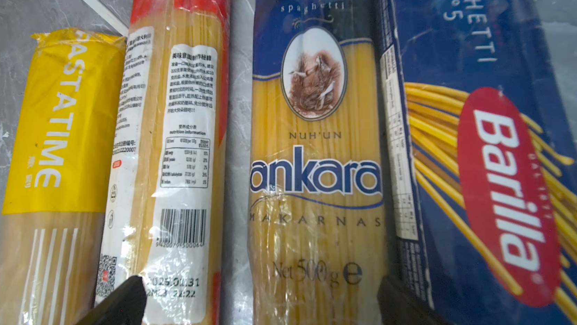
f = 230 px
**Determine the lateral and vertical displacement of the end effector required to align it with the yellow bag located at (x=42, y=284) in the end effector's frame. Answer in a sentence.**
To line the gripper up with the yellow bag located at (x=42, y=284) in its own frame, it should move 14.3cm left and 4.7cm down.

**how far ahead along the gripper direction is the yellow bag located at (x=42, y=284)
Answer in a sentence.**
The forward distance from the fingertips along the gripper's pointing direction to the yellow bag located at (x=42, y=284) is 3.5cm.

